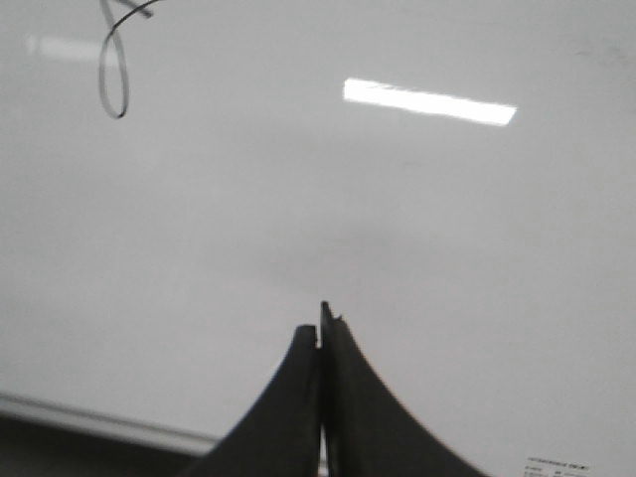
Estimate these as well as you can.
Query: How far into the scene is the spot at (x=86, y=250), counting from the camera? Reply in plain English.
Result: The depth is 40.1 centimeters.
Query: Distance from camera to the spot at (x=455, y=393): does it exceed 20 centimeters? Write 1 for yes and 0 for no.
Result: 1
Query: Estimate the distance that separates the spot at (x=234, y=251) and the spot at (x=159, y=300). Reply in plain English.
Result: 7.8 centimeters or so.
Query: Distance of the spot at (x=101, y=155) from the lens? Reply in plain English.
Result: The depth is 38.3 centimeters.
